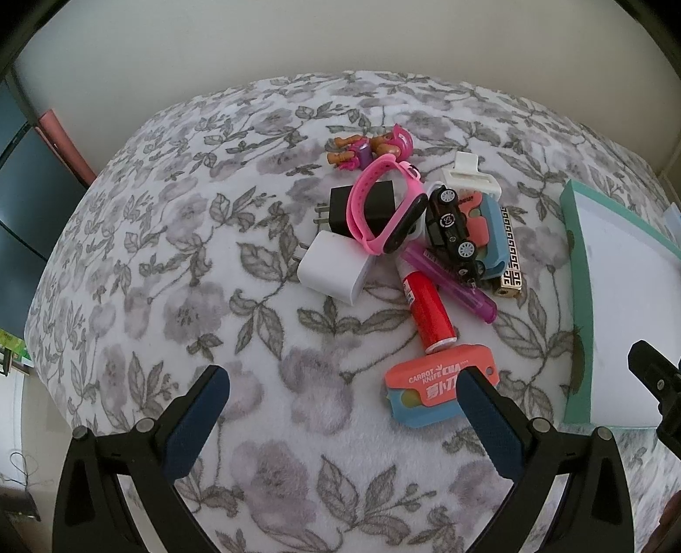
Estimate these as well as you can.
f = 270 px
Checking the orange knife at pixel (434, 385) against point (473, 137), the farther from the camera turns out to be point (473, 137).
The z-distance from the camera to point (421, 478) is 13.0 cm.
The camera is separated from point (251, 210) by 25.1 cm.
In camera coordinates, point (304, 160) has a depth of 27.3 cm.
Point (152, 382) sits 18.2 cm from the camera.
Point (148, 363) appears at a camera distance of 19.1 cm.
